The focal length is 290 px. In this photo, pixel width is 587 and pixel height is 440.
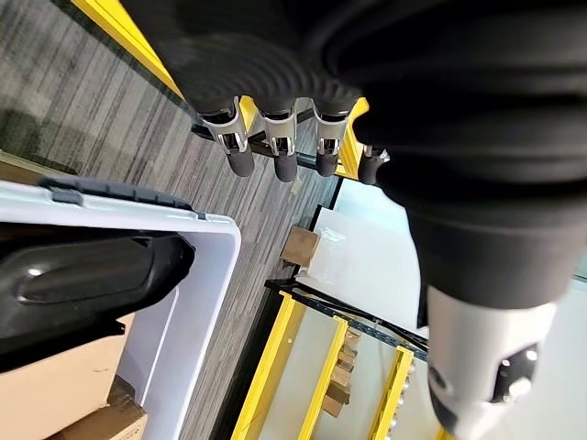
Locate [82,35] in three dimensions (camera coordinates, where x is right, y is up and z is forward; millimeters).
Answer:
(-428, 401, 569)

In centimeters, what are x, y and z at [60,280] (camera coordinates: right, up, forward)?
(-25.5, -4.7, 31.1)

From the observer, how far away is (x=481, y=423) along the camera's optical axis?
0.073 m

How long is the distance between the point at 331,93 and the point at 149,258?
1.326 ft

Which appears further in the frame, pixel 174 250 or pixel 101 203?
pixel 174 250

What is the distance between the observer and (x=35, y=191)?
0.741 feet

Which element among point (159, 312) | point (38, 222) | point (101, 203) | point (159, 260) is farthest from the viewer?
point (159, 312)

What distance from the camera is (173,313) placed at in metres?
0.524

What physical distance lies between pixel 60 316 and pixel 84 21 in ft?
1.935

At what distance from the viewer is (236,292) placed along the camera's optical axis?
142.3 cm

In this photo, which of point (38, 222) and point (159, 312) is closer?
point (38, 222)

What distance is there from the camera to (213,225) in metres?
0.424

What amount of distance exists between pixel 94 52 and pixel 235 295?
1.071 meters

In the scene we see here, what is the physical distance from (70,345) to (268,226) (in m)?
1.206

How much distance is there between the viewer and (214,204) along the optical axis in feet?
3.544

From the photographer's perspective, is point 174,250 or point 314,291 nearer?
point 174,250

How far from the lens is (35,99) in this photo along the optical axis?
537 mm

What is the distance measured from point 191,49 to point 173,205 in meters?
0.340

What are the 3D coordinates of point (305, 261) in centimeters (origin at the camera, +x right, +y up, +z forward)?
(4.6, -15.0, 173.3)

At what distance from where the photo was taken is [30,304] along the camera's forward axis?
0.291m

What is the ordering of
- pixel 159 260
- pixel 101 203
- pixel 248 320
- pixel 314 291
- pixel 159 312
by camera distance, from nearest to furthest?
pixel 101 203
pixel 159 260
pixel 159 312
pixel 248 320
pixel 314 291

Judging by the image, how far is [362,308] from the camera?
189.4cm

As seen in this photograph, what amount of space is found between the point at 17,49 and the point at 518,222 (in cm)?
75.5
